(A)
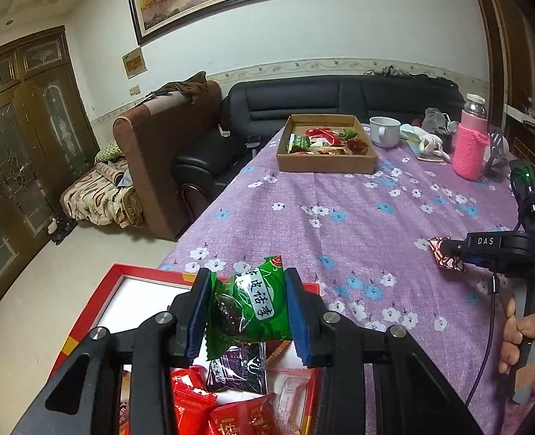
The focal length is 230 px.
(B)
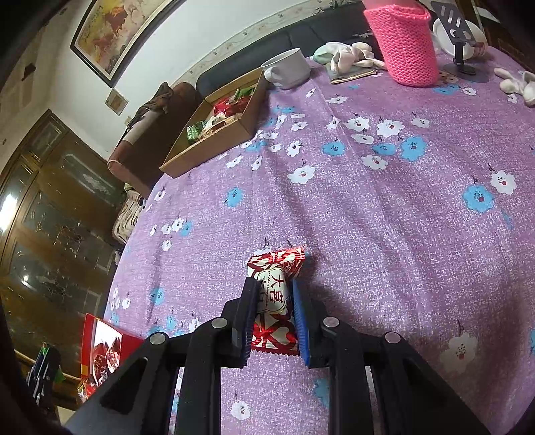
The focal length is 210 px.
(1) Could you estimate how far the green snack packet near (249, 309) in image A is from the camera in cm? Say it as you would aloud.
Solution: ten centimetres
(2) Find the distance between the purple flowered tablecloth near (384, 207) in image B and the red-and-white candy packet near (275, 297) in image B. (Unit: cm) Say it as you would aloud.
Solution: nine centimetres
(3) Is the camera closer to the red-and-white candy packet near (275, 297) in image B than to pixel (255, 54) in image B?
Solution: yep
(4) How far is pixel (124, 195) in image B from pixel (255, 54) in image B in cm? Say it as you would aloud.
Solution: two hundred eighty-three centimetres
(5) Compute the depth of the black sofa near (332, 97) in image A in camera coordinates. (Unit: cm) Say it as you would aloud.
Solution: one hundred thirty centimetres
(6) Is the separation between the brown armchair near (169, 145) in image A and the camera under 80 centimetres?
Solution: nope
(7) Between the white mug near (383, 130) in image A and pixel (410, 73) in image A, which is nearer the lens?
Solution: the white mug near (383, 130) in image A
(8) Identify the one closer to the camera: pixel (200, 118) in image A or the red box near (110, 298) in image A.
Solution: the red box near (110, 298) in image A
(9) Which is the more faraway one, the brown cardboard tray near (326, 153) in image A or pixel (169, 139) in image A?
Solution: pixel (169, 139) in image A
